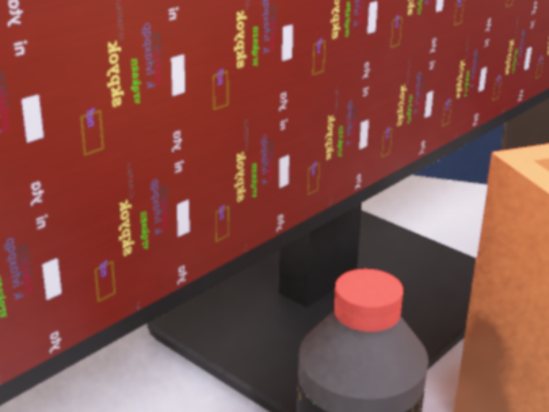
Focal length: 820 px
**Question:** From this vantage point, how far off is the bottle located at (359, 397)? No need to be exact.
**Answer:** The camera is 36 cm from the bottle located at (359, 397).

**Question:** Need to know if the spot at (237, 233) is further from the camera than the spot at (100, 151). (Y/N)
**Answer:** Y

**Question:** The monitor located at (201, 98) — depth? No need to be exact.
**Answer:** The camera is 39 cm from the monitor located at (201, 98).

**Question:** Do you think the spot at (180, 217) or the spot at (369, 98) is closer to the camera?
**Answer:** Closer: the spot at (180, 217)

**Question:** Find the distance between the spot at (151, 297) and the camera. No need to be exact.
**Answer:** Close to 42 cm.

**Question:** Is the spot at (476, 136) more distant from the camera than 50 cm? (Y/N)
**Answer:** Y

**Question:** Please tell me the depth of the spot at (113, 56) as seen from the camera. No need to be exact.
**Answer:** Maybe 35 cm.

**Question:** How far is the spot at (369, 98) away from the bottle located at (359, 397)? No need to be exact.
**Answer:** 21 cm or so.

